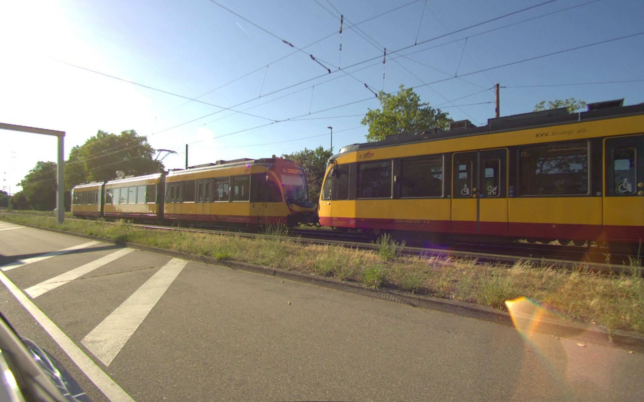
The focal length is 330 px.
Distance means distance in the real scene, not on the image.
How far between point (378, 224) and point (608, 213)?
6.09 metres

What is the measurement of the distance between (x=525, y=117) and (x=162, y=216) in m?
21.4

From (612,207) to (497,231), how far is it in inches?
97.8

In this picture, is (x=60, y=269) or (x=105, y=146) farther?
(x=105, y=146)

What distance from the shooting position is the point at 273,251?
890 cm

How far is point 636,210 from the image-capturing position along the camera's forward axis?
24.5 feet

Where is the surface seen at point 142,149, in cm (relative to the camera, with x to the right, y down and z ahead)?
(-4076, -1134, 7793)

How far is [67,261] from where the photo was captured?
9474mm

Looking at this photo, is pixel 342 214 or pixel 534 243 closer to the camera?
pixel 534 243

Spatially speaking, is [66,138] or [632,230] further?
[66,138]

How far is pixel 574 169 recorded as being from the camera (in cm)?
811

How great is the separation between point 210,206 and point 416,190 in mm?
12272

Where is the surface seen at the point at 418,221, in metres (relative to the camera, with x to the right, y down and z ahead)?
(3.26, 0.68, 10.77)

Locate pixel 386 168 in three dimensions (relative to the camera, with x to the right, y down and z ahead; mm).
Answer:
(2448, -1064, 11709)

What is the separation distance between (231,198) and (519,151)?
13.4 m

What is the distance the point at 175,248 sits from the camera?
34.2 ft

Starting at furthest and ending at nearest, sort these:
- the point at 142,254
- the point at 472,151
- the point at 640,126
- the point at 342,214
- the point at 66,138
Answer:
the point at 66,138, the point at 342,214, the point at 142,254, the point at 472,151, the point at 640,126

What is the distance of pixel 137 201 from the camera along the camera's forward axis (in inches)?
1038

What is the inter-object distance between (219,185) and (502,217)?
45.7ft

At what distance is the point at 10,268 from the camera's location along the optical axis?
8.59m

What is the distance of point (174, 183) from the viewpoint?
2182 cm

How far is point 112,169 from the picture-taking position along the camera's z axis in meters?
73.6

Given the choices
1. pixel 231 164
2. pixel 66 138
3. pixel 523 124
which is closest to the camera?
pixel 523 124
